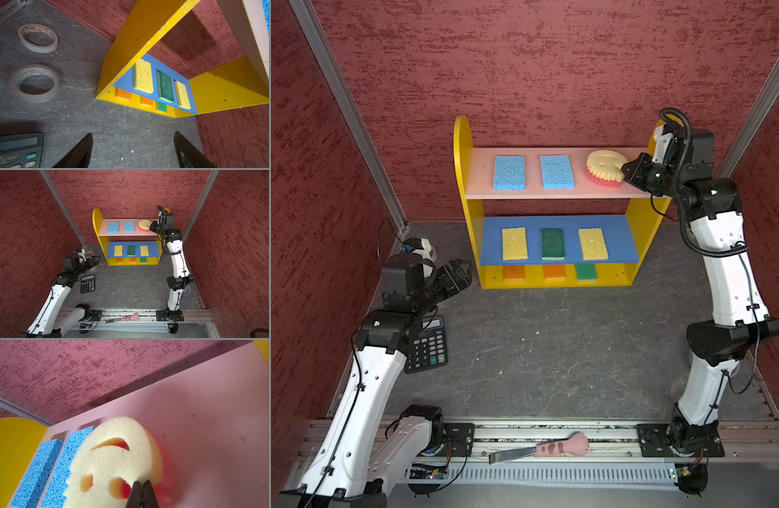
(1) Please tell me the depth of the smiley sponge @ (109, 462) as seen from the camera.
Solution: Depth: 114 mm.
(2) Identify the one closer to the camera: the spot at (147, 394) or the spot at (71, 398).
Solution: It's the spot at (147, 394).
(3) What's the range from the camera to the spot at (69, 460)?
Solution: The depth is 221 mm.
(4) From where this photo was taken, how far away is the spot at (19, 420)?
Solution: The depth is 354 mm.
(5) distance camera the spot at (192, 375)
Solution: Its depth is about 163 mm.
